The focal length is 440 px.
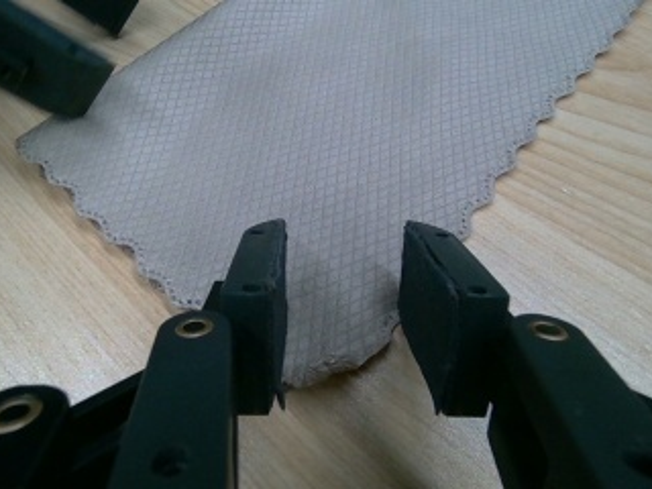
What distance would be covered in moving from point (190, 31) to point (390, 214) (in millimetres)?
106

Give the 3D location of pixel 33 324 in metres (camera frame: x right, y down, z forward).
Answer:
(-0.075, 0.021, 0.110)

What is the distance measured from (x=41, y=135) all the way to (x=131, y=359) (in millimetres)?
78

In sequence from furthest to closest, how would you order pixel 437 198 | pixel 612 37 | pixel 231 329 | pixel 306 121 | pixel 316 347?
pixel 612 37, pixel 306 121, pixel 437 198, pixel 316 347, pixel 231 329

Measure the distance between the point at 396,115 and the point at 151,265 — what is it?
0.273 ft

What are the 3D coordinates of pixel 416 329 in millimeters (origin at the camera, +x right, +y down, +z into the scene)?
(17, 16, 85)

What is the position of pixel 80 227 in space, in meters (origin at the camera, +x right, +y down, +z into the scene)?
(-0.069, -0.005, 0.122)

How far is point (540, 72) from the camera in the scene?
0.153 m

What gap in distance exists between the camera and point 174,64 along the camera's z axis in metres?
0.146

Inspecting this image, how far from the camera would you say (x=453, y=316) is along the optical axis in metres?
0.070

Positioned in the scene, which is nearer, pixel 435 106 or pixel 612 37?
pixel 435 106

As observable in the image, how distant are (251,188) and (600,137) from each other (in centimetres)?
10.8

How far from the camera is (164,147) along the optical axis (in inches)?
5.08

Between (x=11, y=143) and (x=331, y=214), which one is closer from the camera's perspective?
(x=331, y=214)

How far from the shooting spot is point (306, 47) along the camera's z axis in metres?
0.160

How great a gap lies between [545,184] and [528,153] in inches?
0.47

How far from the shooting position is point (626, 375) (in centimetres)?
10.2

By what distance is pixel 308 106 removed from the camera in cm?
13.9

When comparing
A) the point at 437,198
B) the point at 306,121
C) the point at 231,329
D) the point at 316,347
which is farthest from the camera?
the point at 306,121

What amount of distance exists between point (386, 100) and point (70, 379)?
0.385ft

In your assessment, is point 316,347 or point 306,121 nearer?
point 316,347

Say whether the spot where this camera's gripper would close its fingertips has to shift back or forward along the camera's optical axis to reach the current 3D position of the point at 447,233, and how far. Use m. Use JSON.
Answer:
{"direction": "back", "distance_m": 0.024}

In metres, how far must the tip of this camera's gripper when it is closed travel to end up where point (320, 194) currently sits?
0.021

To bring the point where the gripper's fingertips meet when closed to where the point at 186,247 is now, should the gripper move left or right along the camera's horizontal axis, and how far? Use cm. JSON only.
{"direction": "left", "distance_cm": 3.8}

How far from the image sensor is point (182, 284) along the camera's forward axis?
0.328ft

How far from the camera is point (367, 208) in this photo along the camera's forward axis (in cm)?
11.2

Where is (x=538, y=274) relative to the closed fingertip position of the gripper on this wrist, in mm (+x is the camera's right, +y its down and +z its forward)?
(50, 1, 3)
